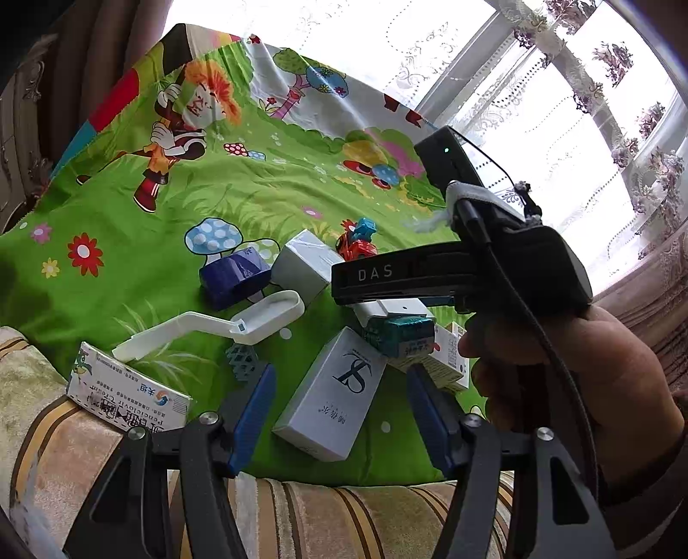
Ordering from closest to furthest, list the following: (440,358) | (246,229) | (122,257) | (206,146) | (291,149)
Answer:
(122,257), (440,358), (246,229), (206,146), (291,149)

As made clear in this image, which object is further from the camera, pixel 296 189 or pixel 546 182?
pixel 546 182

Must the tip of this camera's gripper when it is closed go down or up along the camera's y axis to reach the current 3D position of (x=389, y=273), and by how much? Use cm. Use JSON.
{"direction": "up", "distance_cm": 4.7}

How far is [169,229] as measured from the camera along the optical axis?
0.183 m

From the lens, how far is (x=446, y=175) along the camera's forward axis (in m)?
0.125

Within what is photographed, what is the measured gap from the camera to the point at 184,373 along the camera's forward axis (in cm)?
14.4

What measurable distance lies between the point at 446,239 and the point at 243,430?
0.450 m

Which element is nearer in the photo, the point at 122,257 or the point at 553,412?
the point at 553,412

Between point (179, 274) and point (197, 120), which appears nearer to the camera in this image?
point (179, 274)

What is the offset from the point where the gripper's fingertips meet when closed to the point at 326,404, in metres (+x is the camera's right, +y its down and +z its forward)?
(-0.008, 0.028, 0.017)

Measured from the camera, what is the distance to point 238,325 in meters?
0.153

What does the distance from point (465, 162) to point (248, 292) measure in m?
0.168

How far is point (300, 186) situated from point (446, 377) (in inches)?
10.83

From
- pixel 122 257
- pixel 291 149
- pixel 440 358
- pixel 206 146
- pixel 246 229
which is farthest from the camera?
pixel 291 149

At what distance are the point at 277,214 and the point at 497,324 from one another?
0.760 ft

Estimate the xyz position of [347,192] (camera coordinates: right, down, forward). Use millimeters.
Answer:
(12, -151, 363)

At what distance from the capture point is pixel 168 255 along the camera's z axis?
173 mm

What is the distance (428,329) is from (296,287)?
105mm

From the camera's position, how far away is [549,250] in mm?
71

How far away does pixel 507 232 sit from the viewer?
0.284 ft

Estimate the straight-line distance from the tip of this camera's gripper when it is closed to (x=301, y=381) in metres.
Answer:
0.066

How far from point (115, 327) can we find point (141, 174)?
0.476ft

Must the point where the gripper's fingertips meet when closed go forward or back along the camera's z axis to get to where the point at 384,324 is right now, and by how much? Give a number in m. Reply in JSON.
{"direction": "forward", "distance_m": 0.047}

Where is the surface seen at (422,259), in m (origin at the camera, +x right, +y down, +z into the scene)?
(0.037, -0.017, 0.114)

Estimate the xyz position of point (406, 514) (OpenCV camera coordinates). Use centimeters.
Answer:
(4.2, 13.6, 12.1)

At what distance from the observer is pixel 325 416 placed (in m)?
0.144

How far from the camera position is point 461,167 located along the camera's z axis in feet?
0.381
